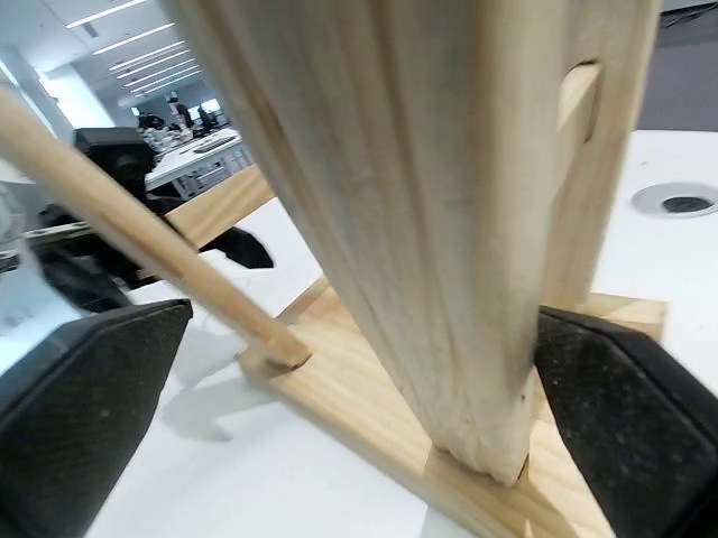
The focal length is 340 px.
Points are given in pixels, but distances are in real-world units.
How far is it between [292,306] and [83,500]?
0.234m

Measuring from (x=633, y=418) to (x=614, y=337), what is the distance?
0.046 feet

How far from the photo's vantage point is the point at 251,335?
20.0cm

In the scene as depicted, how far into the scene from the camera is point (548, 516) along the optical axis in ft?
0.409

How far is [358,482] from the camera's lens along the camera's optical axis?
17.2 cm

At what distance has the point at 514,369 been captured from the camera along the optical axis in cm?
7.9

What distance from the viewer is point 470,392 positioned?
85 mm

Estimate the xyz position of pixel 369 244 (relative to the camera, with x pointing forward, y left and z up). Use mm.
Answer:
(61, -2, 8)

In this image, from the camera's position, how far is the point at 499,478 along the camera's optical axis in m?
0.133

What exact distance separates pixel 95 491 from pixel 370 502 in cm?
13.1

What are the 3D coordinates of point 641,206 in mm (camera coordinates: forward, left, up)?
(272, -227, 65)

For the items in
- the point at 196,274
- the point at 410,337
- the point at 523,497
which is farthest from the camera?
the point at 196,274

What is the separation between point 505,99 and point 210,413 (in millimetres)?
268

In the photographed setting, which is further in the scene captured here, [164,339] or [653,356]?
[164,339]

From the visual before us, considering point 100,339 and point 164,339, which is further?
point 164,339

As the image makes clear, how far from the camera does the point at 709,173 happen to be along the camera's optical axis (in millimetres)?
275

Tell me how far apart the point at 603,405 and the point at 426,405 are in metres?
0.050

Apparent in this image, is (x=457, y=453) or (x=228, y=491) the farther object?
(x=228, y=491)

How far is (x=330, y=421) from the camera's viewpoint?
7.47 inches

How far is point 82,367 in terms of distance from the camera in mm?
61

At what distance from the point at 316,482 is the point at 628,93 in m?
0.215

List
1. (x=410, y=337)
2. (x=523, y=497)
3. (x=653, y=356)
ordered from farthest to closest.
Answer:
1. (x=523, y=497)
2. (x=410, y=337)
3. (x=653, y=356)

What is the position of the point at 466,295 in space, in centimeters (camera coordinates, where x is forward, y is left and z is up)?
(6.1, -2.0, -0.1)
